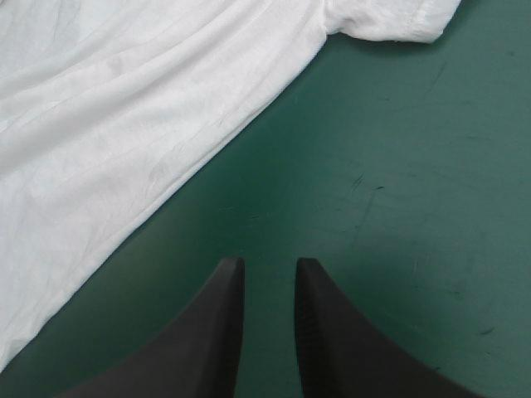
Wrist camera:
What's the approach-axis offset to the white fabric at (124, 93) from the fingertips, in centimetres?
About 19.0 cm, forward only.
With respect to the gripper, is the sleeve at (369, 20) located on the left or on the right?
Right, that's it.
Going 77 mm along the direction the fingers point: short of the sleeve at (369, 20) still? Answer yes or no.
yes
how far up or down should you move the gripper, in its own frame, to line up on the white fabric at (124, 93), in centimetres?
Move the gripper 2.8 cm up.
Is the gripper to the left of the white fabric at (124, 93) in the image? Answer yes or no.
no
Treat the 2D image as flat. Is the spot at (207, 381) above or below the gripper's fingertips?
The spot at (207, 381) appears below the gripper's fingertips in the 2D image.
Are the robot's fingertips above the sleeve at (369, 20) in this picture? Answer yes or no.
No.
